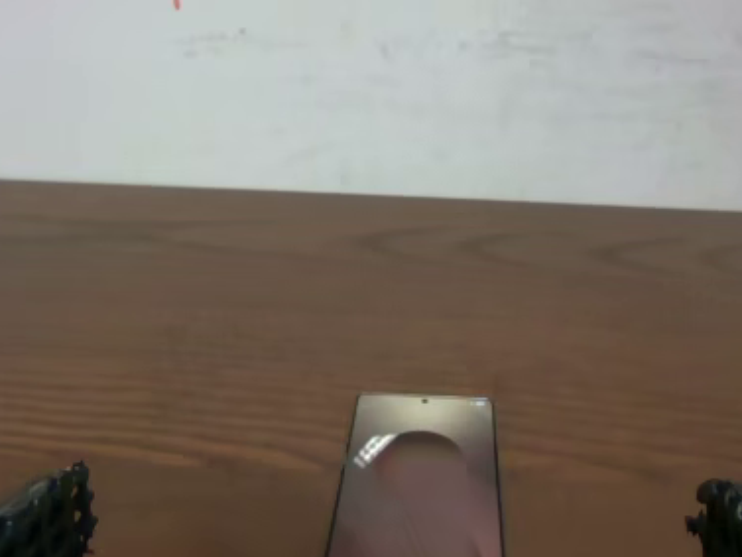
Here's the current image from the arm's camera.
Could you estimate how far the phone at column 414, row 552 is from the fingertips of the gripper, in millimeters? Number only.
194
